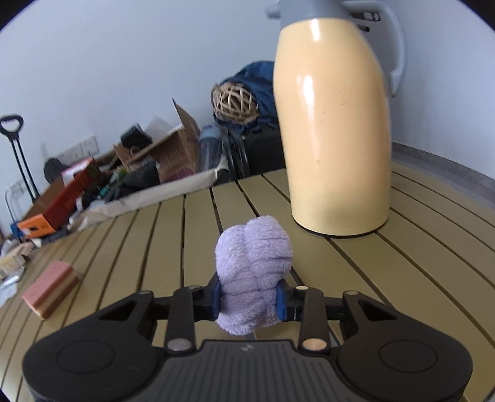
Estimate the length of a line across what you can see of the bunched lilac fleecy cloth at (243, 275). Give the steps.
Actual span ≈ 3.8 cm
Endpoints: (218, 276), (286, 275)
Span in the image = √((286 - 218)² + (276 - 275)²) = 68 px
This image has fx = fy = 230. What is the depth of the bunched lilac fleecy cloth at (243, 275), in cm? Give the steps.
Depth = focal length × actual span / span in the image = 230 × 3.8 / 68 = 12.9 cm
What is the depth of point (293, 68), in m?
0.198
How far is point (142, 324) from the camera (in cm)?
6.7
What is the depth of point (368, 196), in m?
0.232
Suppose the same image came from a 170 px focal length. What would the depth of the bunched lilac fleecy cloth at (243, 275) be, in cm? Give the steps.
Depth = focal length × actual span / span in the image = 170 × 3.8 / 68 = 9.5 cm
